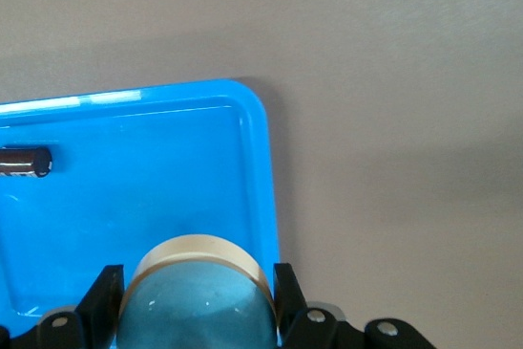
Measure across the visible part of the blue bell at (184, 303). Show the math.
Actual span: about 5.5 cm
Endpoints: (121, 303), (273, 303)
Apparent span = 273 - 121 = 152 px
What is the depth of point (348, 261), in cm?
33.7
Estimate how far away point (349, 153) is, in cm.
31.7
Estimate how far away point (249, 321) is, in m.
0.123
